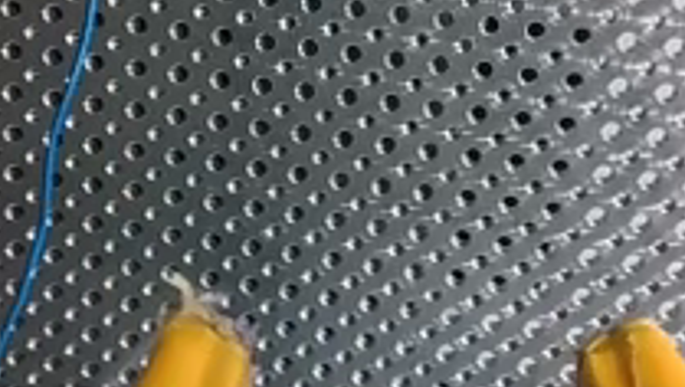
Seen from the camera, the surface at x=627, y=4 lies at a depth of 41 centimetres.
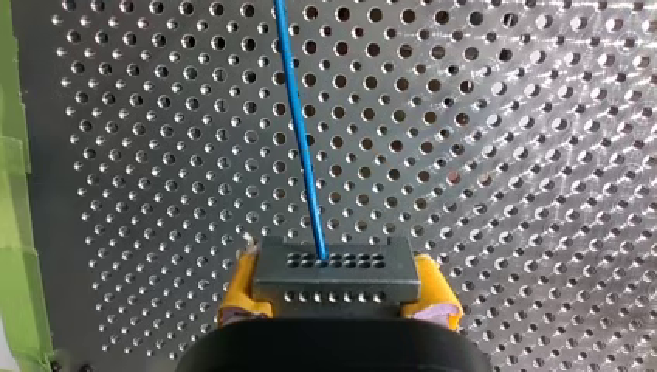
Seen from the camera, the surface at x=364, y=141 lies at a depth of 31 centimetres.
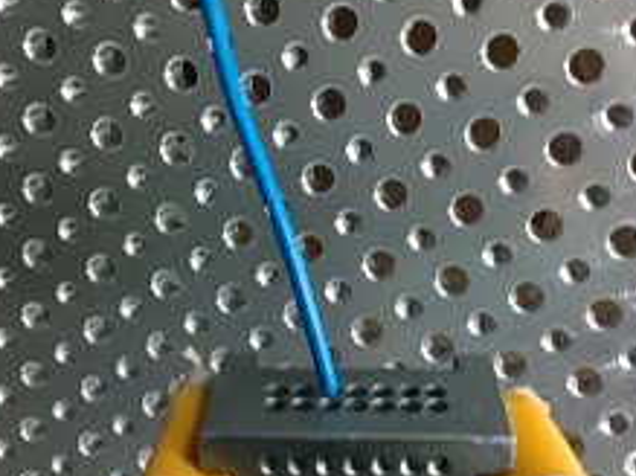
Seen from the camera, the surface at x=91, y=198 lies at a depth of 24 centimetres.
